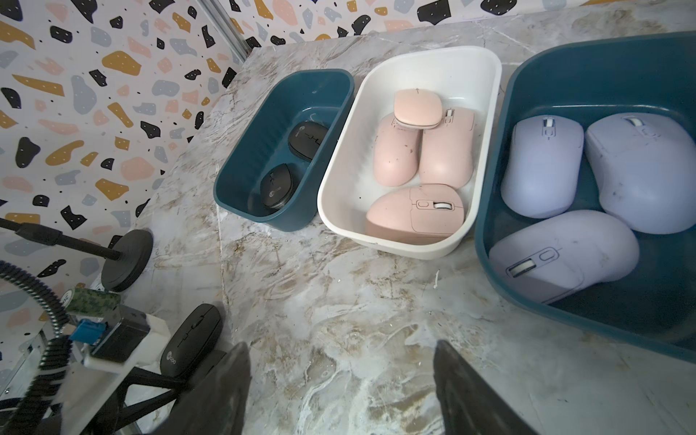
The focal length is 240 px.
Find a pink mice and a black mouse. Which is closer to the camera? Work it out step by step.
Pink mice: at (417, 215), depth ≈ 25.1 cm
Black mouse: at (305, 138), depth ≈ 37.9 cm
Compare the depths: 25.1 < 37.9
Closer to the camera: pink mice
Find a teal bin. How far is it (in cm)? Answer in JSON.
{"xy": [583, 82], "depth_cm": 24.7}
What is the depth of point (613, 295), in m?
0.195
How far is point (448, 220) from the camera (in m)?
0.246
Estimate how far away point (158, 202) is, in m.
0.531
